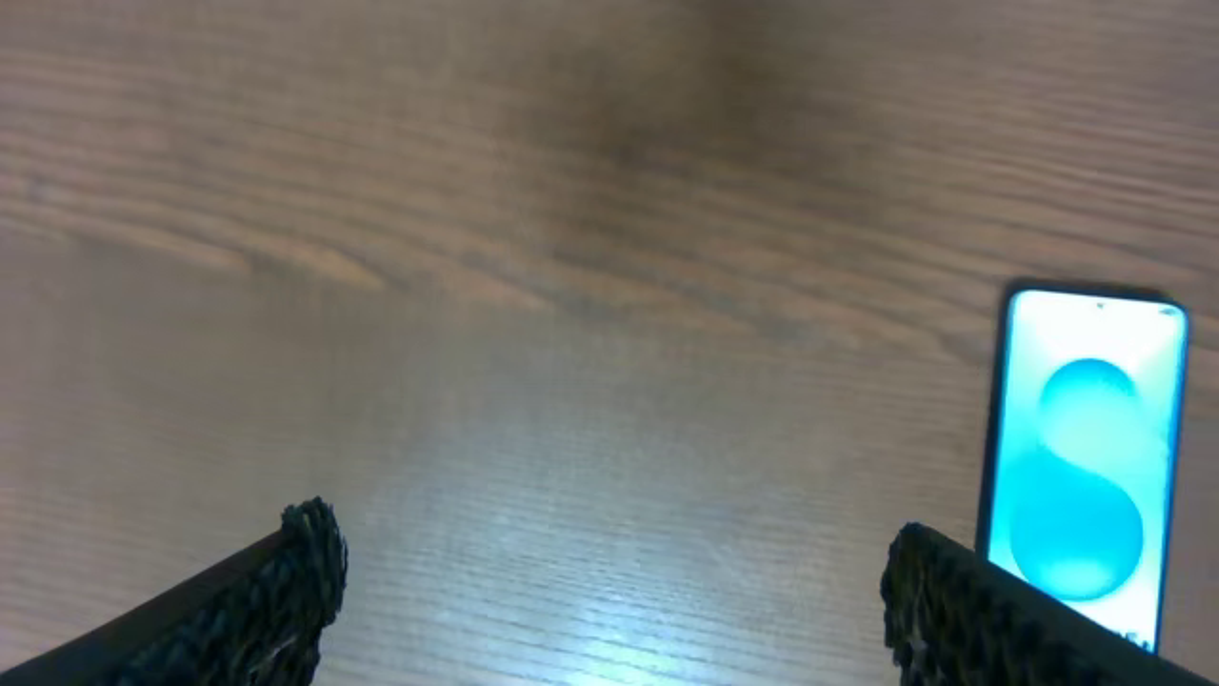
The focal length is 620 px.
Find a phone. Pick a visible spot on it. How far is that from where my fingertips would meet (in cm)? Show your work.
Where the fingertips would meet: pixel (607, 563), depth ≈ 9.5 cm
Phone: pixel (1086, 458), depth ≈ 25.9 cm
Ahead = object depth − fingertip depth = 25.9 − 9.5 = 16.4 cm
Right of the fingertips ≈ 20.1 cm
Down from the fingertips ≈ 1.4 cm
Distance = √(ahead² + right² + down²) = √(16.4² + 20.1² + 1.4²) = 26.0 cm
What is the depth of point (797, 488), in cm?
26.8
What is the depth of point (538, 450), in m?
0.27
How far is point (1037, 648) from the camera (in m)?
0.07
